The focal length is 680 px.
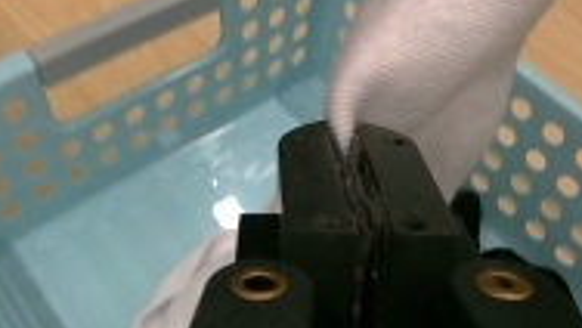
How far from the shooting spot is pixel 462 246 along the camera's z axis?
0.255 feet

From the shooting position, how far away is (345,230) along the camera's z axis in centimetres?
7.9

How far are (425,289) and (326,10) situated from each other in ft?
0.830

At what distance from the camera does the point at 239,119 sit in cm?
32.6

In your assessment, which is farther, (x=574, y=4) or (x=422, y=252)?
(x=574, y=4)

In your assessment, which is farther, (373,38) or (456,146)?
(456,146)

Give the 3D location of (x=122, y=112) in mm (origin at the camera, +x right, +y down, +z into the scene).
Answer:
(-69, -21, 272)

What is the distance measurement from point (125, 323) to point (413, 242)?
0.208m

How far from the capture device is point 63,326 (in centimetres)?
25.9

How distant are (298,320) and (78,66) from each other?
20.0 cm

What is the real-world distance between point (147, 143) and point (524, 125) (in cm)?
15.7

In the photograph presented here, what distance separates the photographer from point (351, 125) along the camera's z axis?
0.416ft

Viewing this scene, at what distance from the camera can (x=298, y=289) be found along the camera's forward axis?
0.071m

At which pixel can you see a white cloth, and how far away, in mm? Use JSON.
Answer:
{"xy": [438, 44], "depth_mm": 126}

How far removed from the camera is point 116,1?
37.8cm

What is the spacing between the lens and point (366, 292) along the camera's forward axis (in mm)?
84

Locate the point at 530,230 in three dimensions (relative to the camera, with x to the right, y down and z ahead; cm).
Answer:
(9.9, 2.7, 28.0)

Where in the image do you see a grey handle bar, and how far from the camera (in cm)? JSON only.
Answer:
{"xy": [125, 29], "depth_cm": 24.7}

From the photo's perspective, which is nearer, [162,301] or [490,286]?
[490,286]
